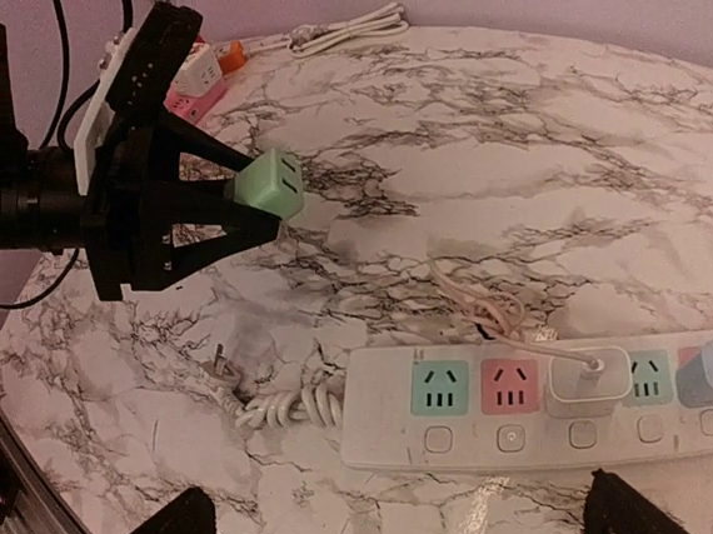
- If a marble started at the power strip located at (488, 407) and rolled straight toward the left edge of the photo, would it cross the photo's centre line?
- yes
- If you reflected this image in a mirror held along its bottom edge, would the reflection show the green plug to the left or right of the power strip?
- left
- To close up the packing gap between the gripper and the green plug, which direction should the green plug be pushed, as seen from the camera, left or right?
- right
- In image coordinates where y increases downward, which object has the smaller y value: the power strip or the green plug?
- the green plug
